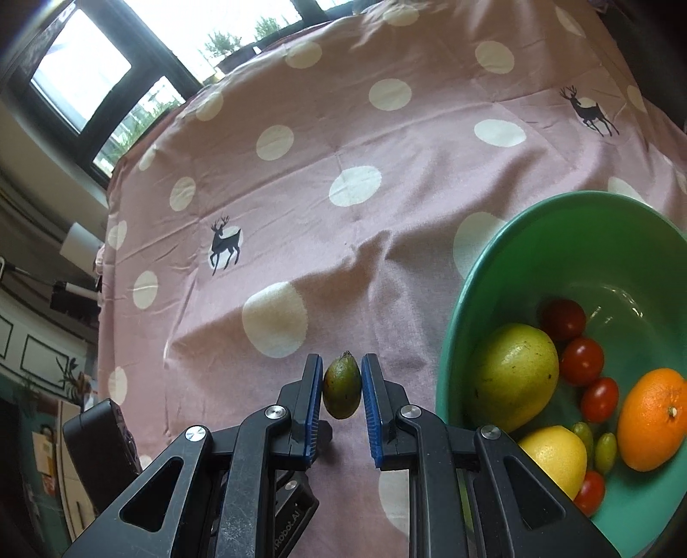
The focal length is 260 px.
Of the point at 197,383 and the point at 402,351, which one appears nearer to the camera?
the point at 402,351

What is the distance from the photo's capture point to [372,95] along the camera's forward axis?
326 millimetres

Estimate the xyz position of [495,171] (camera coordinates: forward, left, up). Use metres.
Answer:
(0.207, -0.150, 0.120)

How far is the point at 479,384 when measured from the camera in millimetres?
115

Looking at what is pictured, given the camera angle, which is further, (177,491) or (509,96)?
(509,96)

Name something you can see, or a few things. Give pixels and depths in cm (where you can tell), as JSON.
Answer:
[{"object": "lemon", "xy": [554, 457]}, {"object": "orange", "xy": [653, 419]}, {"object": "large green pear-like fruit", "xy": [513, 378], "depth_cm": 10.1}, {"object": "window", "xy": [82, 69]}, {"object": "bowl", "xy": [477, 269], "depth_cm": 11.0}]

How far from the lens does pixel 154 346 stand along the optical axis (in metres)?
0.333

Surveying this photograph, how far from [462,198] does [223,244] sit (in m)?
0.313

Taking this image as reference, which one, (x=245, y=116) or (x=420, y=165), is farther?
(x=245, y=116)

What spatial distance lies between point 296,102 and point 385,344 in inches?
16.03

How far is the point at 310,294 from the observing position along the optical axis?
217mm

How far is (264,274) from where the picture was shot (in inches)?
11.05

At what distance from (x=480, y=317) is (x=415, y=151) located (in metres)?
0.238

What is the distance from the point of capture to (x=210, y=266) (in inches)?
13.60

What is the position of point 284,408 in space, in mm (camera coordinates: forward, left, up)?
(79, 18, -37)

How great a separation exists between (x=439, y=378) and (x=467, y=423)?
0.051m

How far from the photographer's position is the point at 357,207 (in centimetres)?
27.4

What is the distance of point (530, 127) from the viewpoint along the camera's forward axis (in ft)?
0.718
